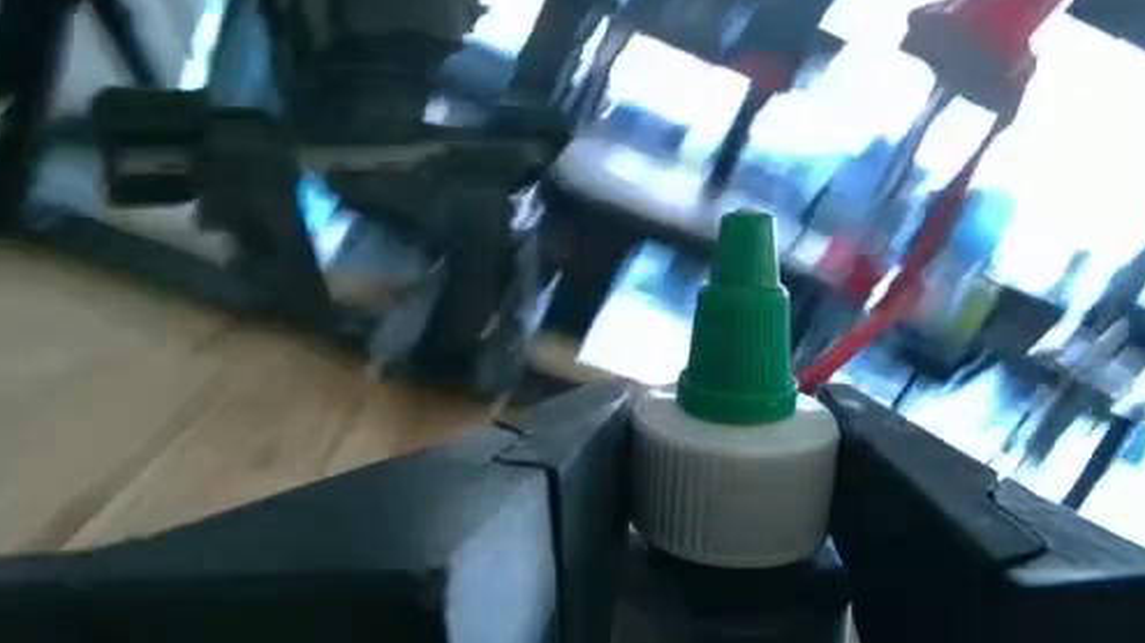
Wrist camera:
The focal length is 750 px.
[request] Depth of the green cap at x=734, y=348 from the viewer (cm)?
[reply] About 9.1 centimeters.
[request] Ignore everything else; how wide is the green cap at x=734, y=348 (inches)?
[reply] About 0.5 inches.
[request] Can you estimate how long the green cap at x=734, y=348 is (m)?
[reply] About 0.026 meters.
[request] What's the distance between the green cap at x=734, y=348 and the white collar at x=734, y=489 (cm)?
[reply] About 1.7 centimeters.
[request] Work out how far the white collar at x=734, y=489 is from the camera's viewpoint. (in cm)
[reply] About 8.5 centimeters.
